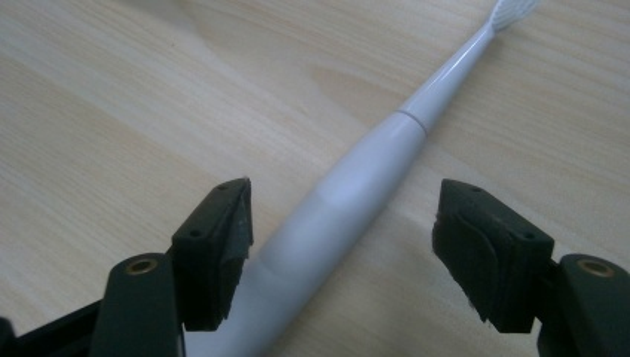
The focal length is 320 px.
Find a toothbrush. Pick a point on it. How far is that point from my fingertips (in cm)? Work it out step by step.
Where the fingertips would meet: at (340, 197), depth ≈ 11.2 cm
Toothbrush: at (287, 271), depth ≈ 11.6 cm
Forward = object depth - fingertip depth = 11.6 - 11.2 = 0.4 cm
Right of the fingertips ≈ -1.8 cm
Down from the fingertips ≈ 2.7 cm
Total distance = √(forward² + right² + down²) = √(0.4² + (-1.8)² + 2.7²) = 3.3 cm
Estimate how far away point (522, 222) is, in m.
0.072
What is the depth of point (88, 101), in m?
0.158
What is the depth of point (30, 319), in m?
0.131
